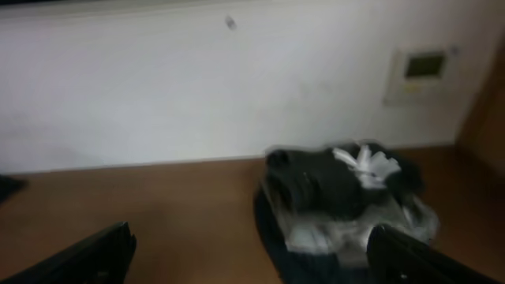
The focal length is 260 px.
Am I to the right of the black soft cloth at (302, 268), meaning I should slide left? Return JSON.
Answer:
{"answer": false}
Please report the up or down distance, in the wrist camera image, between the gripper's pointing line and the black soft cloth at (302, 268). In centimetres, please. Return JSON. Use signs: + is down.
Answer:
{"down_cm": 28.0}
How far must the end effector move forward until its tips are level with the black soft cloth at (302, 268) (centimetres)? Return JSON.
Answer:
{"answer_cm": 21.3}
